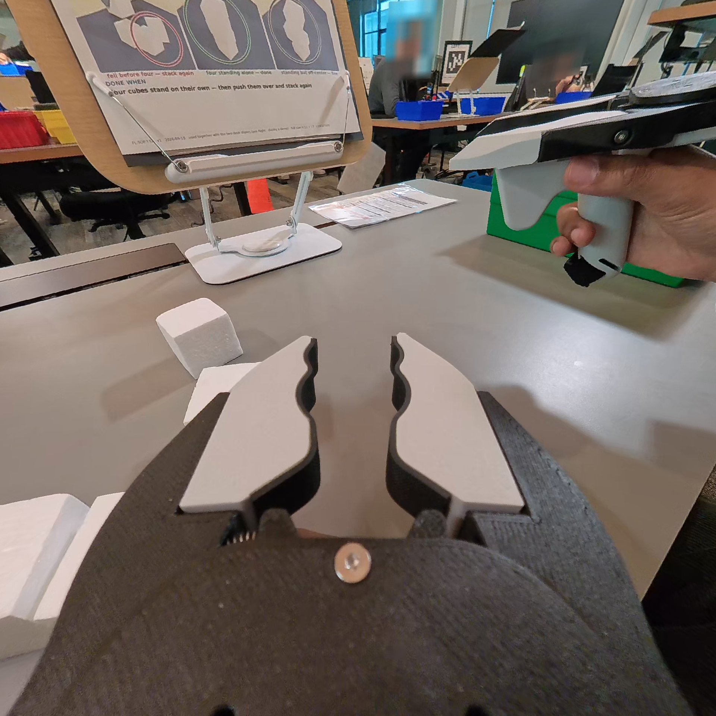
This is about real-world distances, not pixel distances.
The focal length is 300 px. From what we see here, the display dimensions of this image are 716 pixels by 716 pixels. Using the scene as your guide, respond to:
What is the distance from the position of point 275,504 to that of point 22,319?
490 mm

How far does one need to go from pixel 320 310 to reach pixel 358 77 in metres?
0.323

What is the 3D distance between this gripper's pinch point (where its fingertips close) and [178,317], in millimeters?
199

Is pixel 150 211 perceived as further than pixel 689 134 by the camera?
Yes

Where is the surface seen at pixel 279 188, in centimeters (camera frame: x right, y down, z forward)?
(-101.3, -217.2, 385.9)

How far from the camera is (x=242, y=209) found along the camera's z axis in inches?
75.44

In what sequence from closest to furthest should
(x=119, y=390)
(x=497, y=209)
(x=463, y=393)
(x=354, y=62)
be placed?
(x=463, y=393), (x=119, y=390), (x=354, y=62), (x=497, y=209)

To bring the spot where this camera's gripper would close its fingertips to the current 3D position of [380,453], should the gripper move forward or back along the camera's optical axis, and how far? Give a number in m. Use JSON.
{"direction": "forward", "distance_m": 0.069}

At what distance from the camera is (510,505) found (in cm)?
6.2

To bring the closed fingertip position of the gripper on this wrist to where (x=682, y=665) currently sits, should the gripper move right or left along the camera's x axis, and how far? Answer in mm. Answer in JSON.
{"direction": "right", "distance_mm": 180}

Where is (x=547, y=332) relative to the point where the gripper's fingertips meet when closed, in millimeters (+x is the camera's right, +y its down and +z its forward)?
(199, -17, 168)

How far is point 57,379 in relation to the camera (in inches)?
10.98

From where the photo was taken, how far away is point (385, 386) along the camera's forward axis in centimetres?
26.2

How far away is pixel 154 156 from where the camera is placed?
1.002 feet

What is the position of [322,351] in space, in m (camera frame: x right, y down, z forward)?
(-0.035, -0.007, 0.301)

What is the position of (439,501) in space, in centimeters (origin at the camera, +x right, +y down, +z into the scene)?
(1.8, 3.1, 6.5)

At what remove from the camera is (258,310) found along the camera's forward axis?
362 millimetres

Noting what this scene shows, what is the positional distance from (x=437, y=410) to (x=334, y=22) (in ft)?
1.692

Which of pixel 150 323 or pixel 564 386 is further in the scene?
pixel 150 323

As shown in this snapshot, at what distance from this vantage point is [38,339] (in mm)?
329

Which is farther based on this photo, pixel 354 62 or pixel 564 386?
pixel 354 62

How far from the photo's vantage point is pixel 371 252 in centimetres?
48.2

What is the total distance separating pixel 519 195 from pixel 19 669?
1.209ft

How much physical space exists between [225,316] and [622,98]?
0.322 meters

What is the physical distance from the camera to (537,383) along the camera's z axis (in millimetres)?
259

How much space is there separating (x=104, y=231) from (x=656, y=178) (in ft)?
12.435

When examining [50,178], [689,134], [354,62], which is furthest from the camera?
[50,178]
